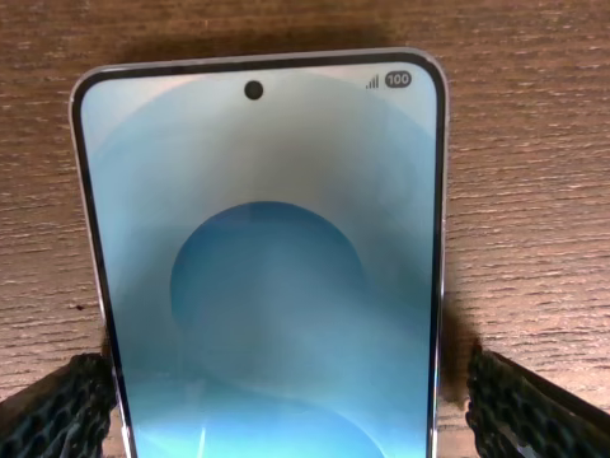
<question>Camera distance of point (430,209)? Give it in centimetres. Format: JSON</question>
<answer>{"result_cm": 8}</answer>
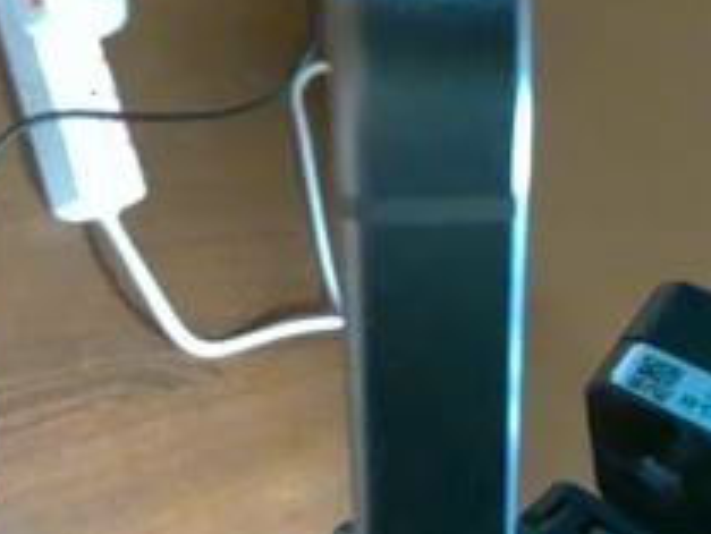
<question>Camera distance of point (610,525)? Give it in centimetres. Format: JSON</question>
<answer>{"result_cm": 21}</answer>
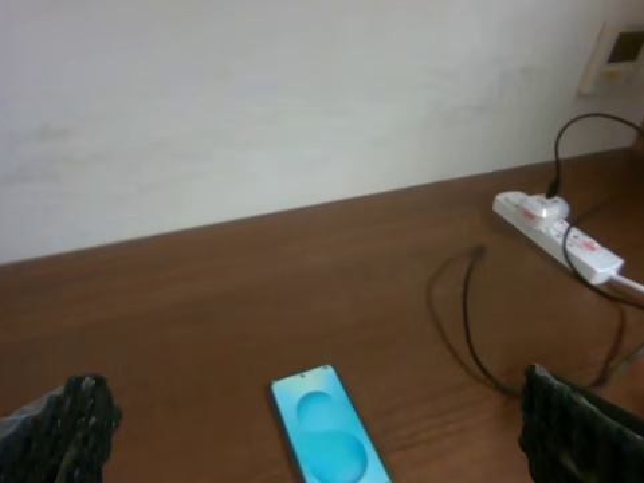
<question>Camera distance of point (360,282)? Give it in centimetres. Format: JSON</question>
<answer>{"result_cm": 57}</answer>
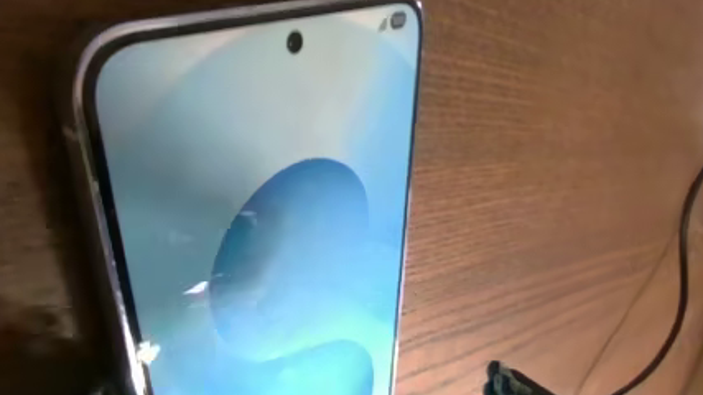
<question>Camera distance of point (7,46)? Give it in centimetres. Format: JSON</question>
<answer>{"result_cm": 7}</answer>
